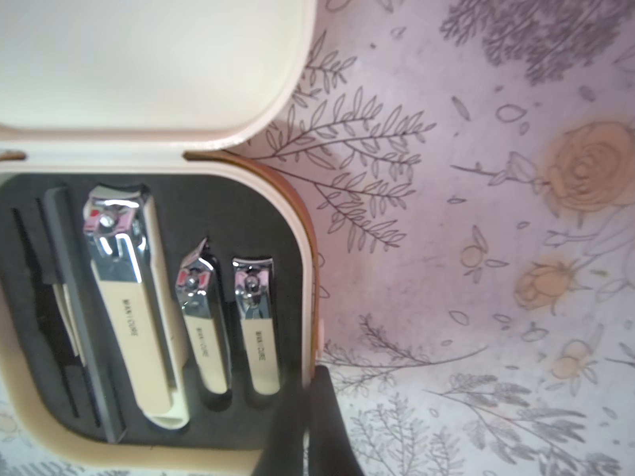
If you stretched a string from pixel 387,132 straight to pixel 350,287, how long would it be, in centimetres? 5.2 centimetres.
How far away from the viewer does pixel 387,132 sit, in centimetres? 8.5 centimetres.
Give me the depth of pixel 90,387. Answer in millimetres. 92 millimetres.
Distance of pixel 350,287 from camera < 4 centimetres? Nope.
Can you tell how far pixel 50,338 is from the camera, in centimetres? 8.5 centimetres.
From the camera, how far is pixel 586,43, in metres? 0.079 metres.
